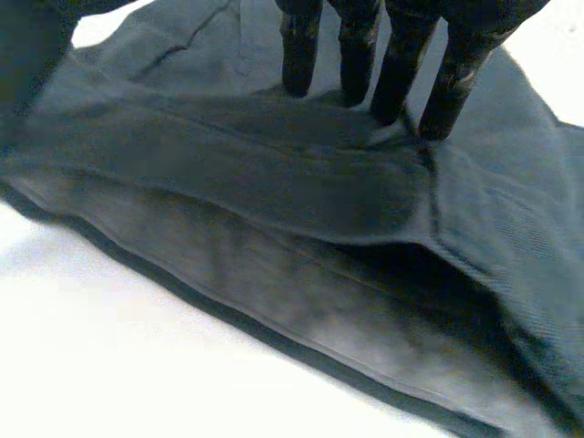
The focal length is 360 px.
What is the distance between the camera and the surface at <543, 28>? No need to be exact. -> The camera is 56 cm from the surface at <543, 28>.
